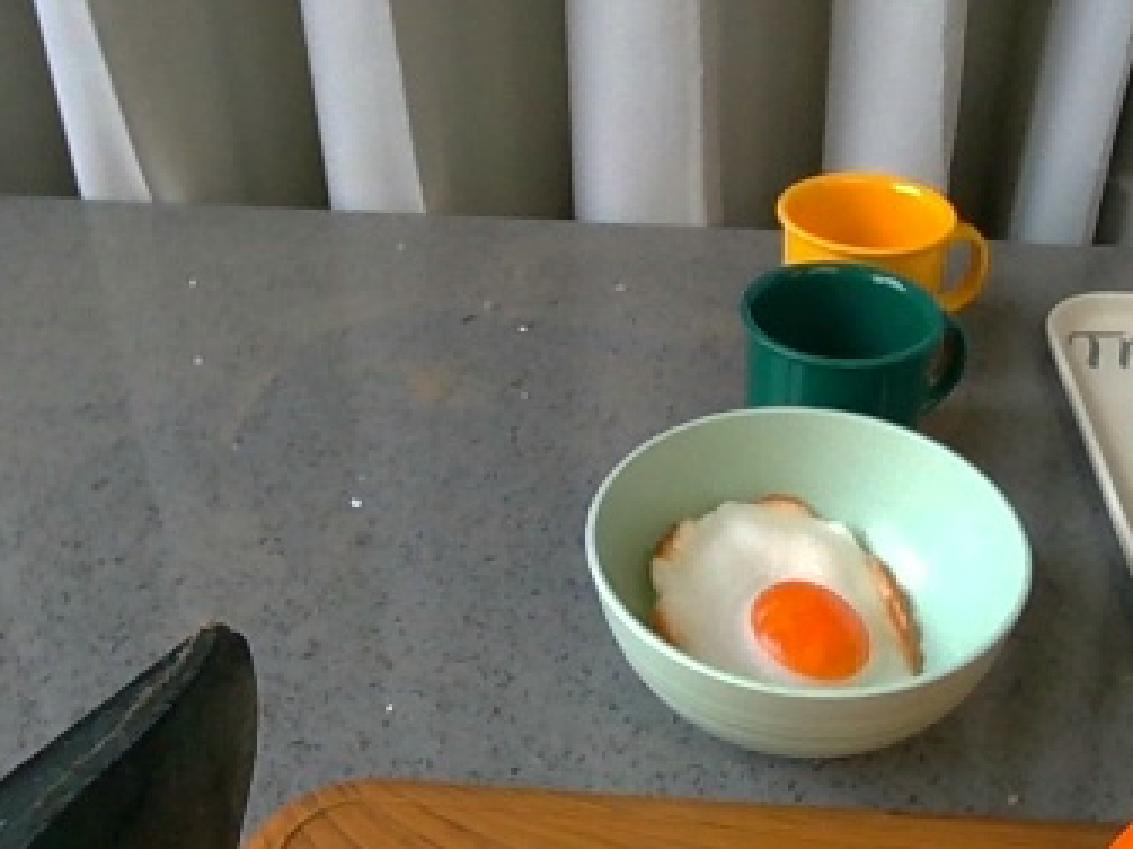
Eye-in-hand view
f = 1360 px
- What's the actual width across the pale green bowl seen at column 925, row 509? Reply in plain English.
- Width-wise, the pale green bowl seen at column 925, row 509 comes in at 124 mm.
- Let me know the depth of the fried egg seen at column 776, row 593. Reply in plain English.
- The fried egg seen at column 776, row 593 is at a depth of 413 mm.
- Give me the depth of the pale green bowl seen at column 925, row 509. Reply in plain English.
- The camera is separated from the pale green bowl seen at column 925, row 509 by 442 mm.
